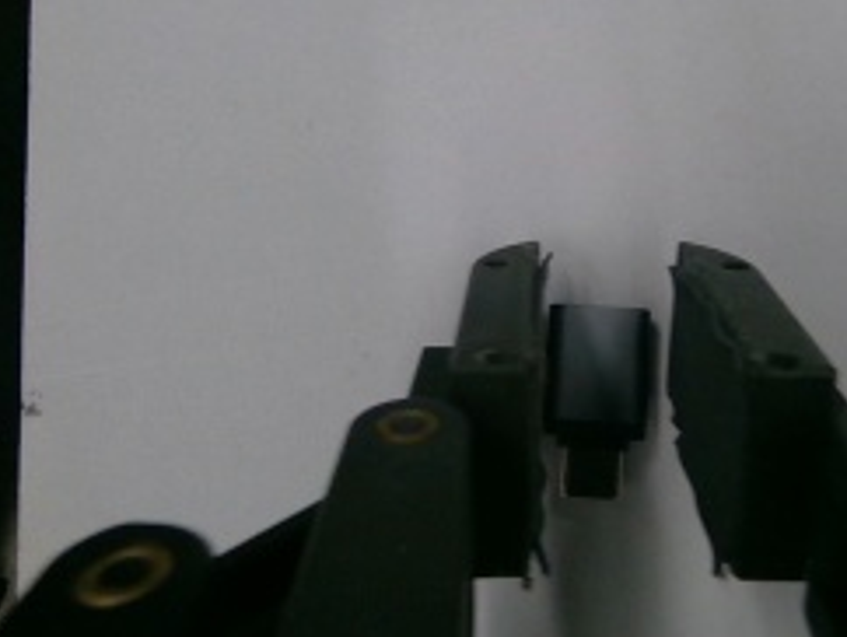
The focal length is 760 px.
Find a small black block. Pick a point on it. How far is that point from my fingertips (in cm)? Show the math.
Where the fingertips would meet: pixel (591, 292), depth ~ 11.2 cm
Small black block: pixel (596, 372), depth ~ 10.3 cm
Ahead = object depth - fingertip depth = 10.3 - 11.2 = -0.9 cm
Right of the fingertips ~ 0.0 cm
Down from the fingertips ~ 1.0 cm
Total distance = sqrt(ahead**2 + right**2 + down**2) = sqrt((-0.9)**2 + 0.0**2 + 1.0**2) = 1.3 cm
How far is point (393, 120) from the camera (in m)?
0.122
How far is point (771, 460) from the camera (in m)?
0.070
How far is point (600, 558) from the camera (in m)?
0.107
